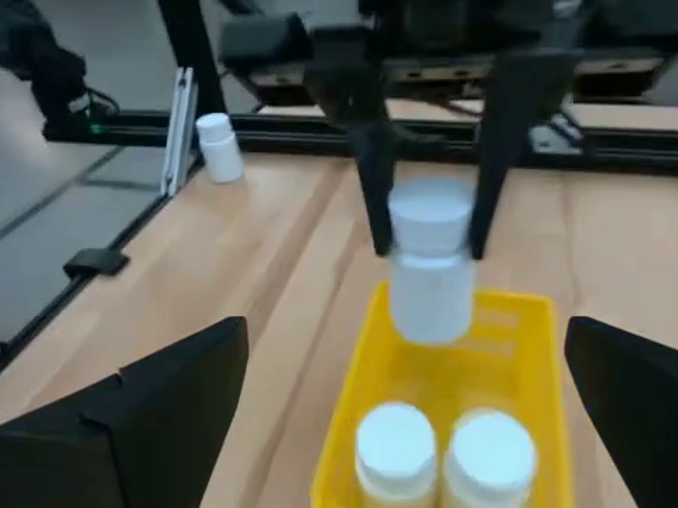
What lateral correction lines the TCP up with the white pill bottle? 0.018m to the right.
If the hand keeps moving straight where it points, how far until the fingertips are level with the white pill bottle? 0.072m.
